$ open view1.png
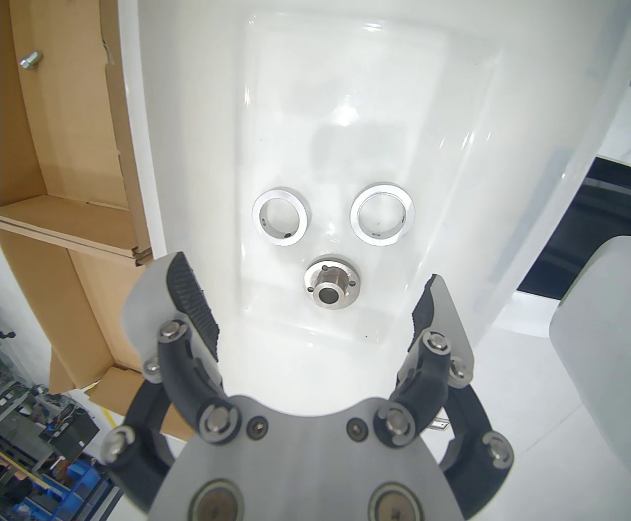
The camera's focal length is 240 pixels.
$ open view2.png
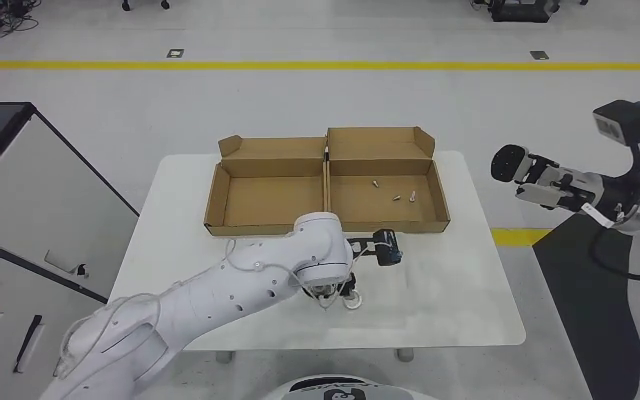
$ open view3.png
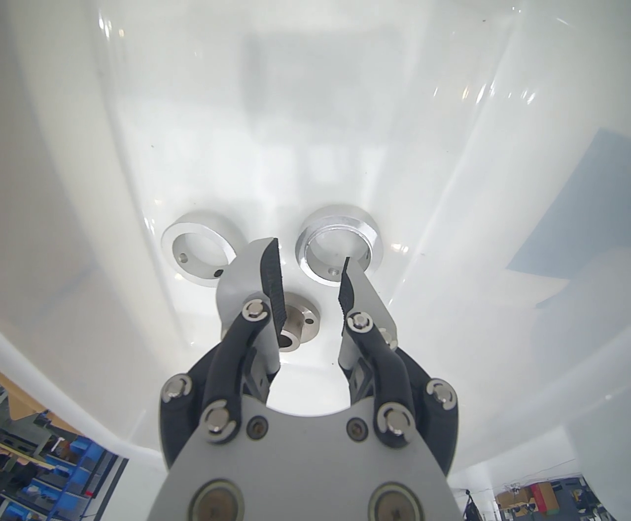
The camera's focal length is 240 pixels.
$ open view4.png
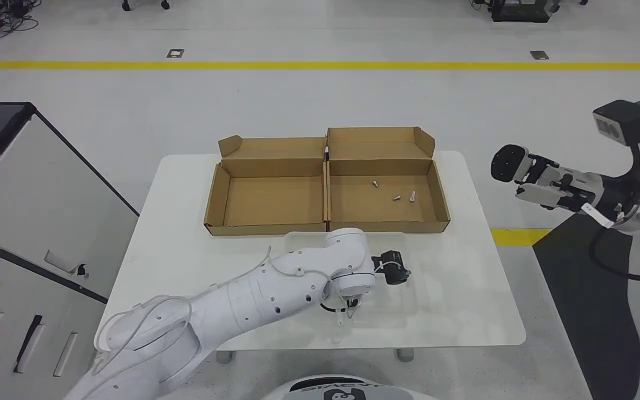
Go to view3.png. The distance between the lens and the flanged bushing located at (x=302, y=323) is 0.179 metres.
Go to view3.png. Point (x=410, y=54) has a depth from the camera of 0.089 metres.
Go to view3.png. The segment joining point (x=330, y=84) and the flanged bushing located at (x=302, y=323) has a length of 0.147 metres.
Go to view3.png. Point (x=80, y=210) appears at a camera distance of 0.151 metres.
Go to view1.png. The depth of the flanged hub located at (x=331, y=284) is 0.210 metres.
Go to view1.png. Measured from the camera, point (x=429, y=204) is 0.187 metres away.
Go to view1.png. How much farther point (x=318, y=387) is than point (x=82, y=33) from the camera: 0.145 metres.
